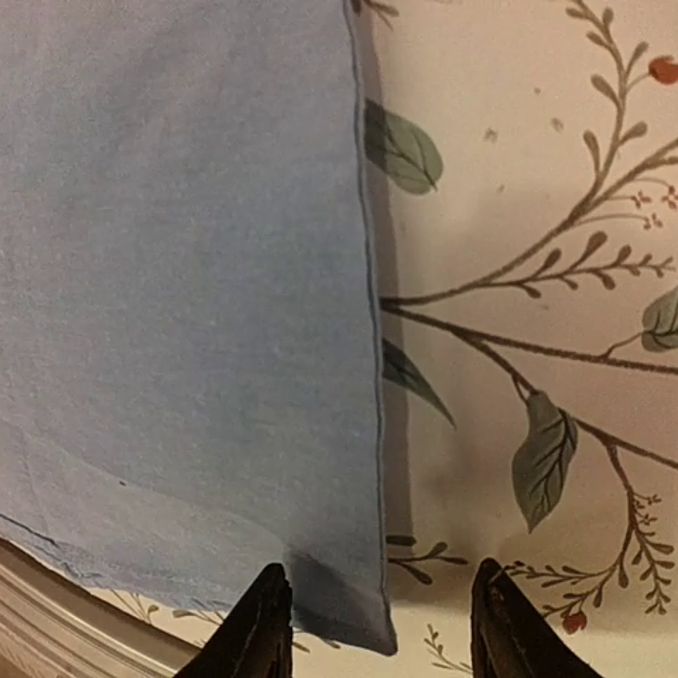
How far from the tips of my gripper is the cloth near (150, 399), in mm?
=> 67 millimetres
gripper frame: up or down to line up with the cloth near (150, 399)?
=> up
